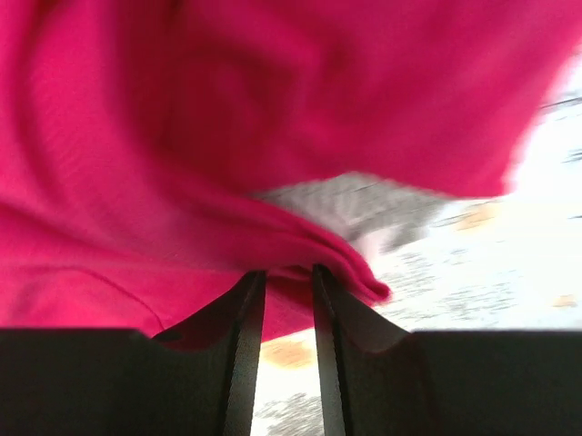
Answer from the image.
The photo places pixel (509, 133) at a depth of 114 mm.
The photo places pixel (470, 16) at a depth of 93 mm.
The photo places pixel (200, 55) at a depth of 105 mm.
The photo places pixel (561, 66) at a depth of 104 mm.
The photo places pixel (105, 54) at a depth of 101 mm.
